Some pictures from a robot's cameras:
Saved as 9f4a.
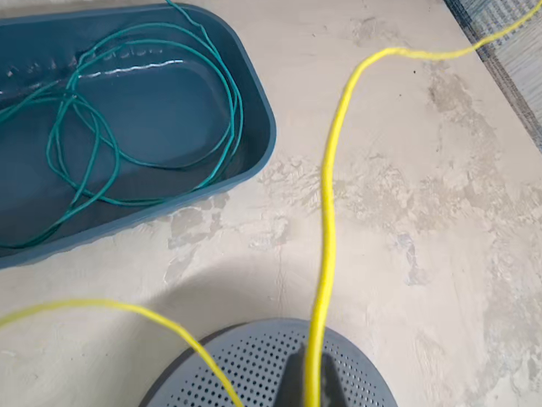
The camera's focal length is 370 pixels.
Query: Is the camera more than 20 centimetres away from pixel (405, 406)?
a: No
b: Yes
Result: b
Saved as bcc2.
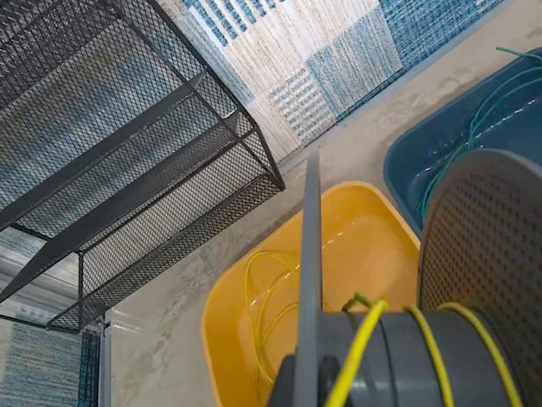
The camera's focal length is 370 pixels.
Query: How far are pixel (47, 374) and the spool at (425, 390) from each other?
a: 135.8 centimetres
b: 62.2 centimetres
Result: b
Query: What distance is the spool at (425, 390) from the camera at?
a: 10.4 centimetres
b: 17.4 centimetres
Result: a
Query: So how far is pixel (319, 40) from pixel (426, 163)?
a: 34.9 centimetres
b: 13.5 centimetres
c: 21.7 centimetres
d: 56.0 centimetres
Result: c
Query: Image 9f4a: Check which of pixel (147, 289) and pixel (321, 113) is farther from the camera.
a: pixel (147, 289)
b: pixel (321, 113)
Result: b
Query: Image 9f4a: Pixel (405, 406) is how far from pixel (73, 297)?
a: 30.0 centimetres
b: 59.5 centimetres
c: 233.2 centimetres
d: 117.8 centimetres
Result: a
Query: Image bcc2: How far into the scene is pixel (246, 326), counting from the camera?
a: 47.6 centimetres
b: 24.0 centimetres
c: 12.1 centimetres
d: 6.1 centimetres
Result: a
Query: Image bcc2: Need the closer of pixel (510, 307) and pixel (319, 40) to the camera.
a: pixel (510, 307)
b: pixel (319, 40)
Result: a
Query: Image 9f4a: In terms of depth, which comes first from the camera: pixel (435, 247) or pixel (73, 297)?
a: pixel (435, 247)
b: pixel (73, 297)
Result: b
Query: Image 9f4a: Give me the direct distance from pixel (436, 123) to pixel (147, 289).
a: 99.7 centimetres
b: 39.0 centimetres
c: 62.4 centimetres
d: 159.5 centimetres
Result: b
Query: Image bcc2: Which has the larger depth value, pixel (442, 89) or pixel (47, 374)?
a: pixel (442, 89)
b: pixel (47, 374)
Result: b
